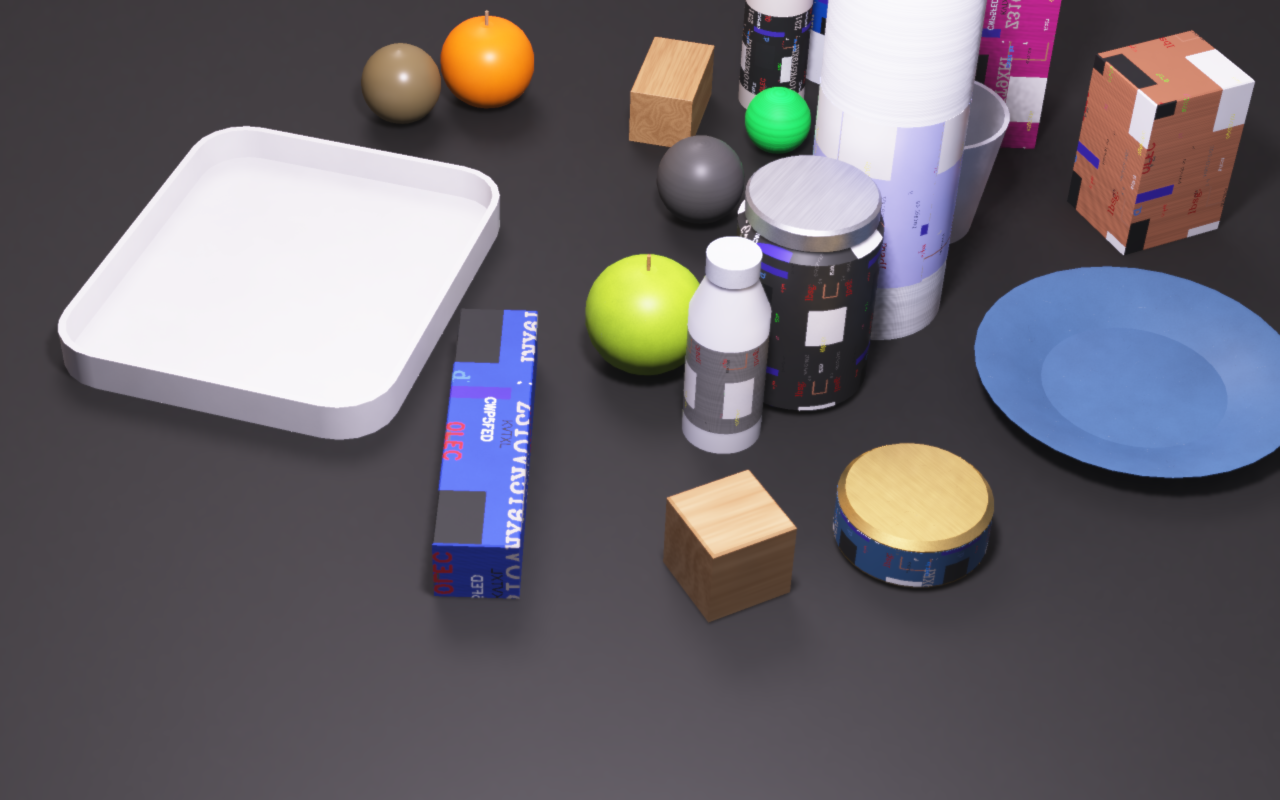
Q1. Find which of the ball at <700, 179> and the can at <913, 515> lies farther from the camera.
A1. Of the ball at <700, 179> and the can at <913, 515>, the one sitting further away is the ball.

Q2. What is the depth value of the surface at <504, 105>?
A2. In this image, the depth of the surface at <504, 105> is roughly 1.51 metres.

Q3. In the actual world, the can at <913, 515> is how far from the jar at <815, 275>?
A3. Between the can at <913, 515> and the jar at <815, 275>, the distance is 0.15 metres.

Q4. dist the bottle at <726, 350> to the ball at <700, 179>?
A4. In the real scene, the bottle at <726, 350> and the ball at <700, 179> are separated by 0.21 metres, point to point.

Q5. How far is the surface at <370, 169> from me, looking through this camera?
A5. The surface at <370, 169> appears at a camera distance of 1.43 metres.

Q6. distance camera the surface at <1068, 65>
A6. The estimated depth of the surface at <1068, 65> from the camera is 1.57 metres.

